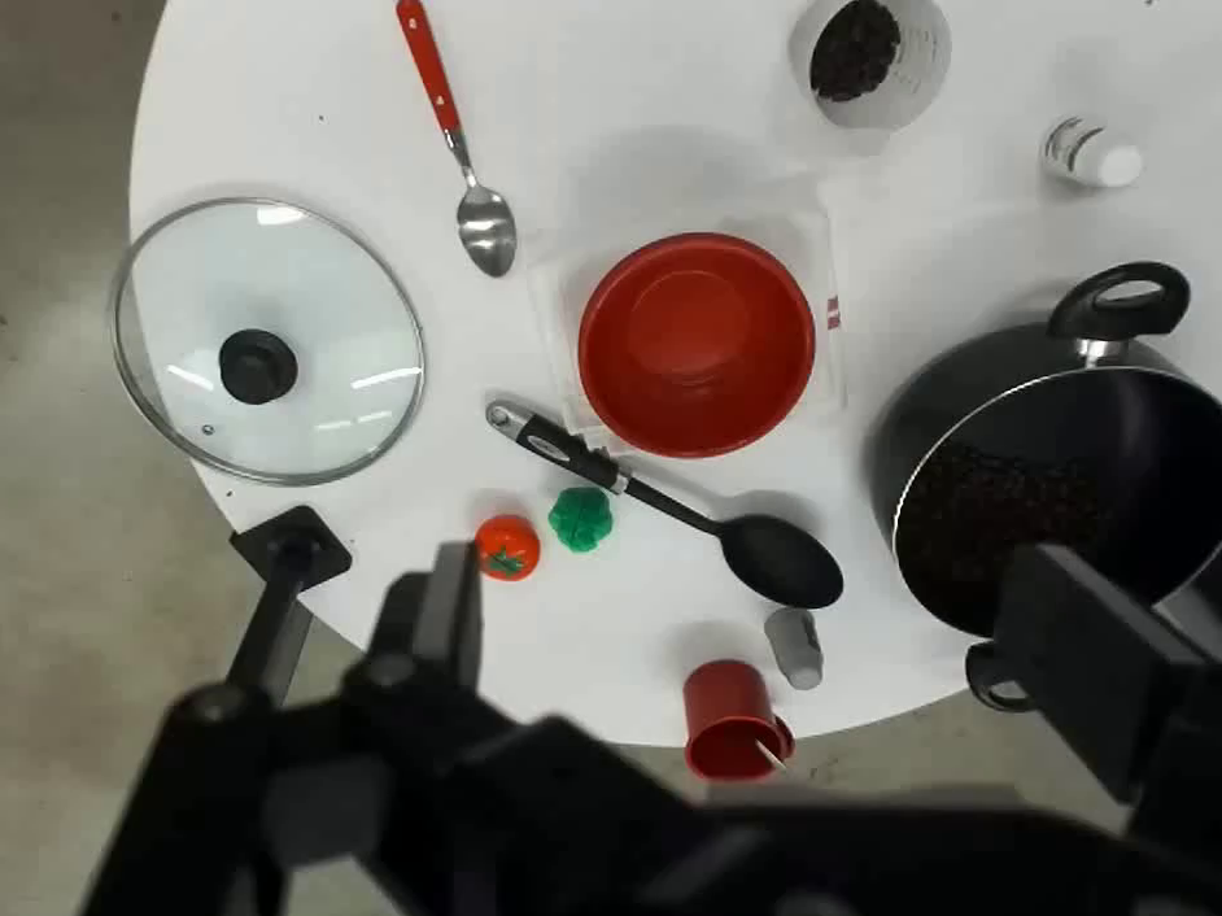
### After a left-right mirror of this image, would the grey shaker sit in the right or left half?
left

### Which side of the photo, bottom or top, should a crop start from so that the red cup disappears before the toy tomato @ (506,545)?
bottom

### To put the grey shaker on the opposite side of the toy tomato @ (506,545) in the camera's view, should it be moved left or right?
left

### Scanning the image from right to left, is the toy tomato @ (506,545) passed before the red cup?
no

